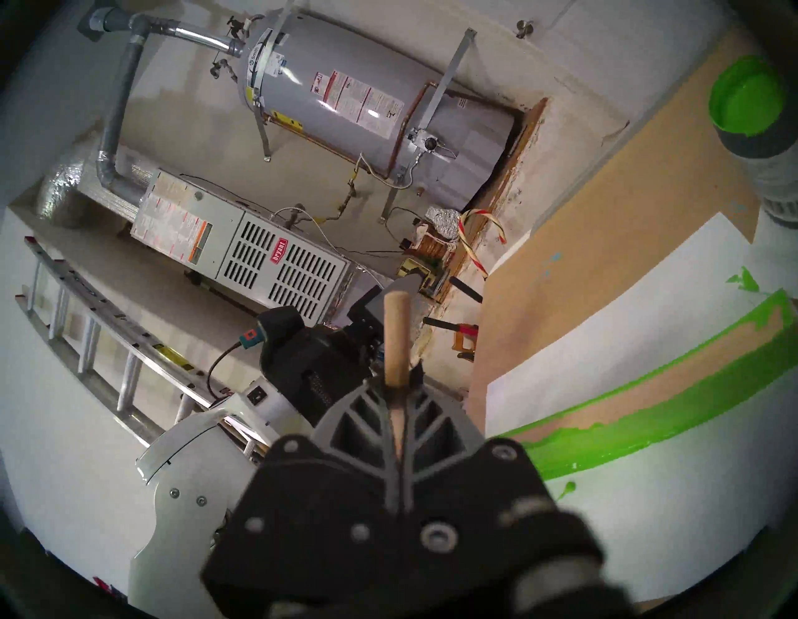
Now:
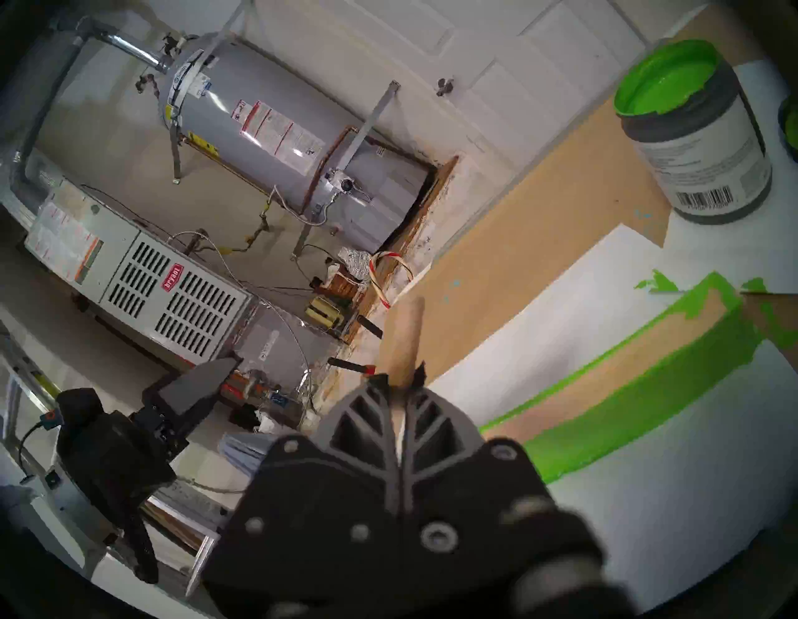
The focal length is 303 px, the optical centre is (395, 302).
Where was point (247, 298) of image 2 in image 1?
[345, 264]
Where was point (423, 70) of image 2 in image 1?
[498, 16]
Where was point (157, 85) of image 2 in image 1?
[233, 70]
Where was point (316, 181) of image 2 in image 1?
[399, 143]
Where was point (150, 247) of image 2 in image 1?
[256, 226]
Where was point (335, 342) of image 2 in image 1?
[428, 301]
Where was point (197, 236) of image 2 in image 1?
[295, 211]
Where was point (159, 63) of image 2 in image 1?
[229, 47]
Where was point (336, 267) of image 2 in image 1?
[424, 228]
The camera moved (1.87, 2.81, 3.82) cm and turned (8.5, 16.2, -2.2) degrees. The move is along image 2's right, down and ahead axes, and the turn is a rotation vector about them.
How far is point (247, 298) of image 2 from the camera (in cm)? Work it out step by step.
Match in image 1: (345, 264)
Lens distortion: small
With the camera's turn undone = (345, 264) rotated by (-8.5, -16.2, 2.2) degrees = (252, 304)
Parallax in y = 304 - 298 = 6 px, too small to triangulate
Depth by eye ≈ 122.0 cm
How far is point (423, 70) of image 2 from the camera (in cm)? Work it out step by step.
Match in image 1: (498, 16)
Lens distortion: too large to triangulate
Depth by eye ≈ 124.7 cm
